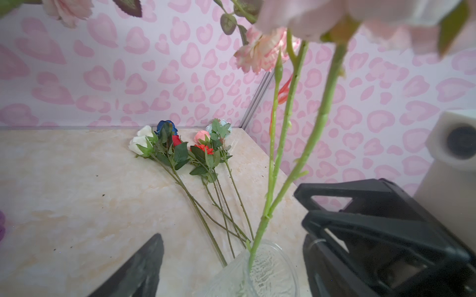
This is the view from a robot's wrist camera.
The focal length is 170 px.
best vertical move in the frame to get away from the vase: up
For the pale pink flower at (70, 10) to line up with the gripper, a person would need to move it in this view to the right.
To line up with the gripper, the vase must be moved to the left in this image.
